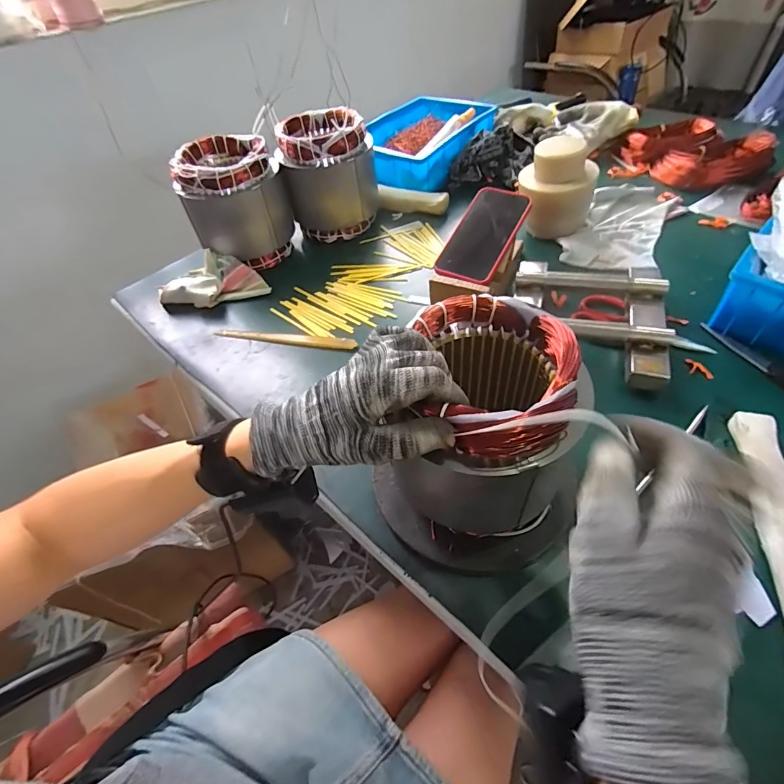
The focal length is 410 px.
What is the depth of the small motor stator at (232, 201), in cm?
66.1
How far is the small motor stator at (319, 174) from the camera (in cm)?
70.0
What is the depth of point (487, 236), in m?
0.57
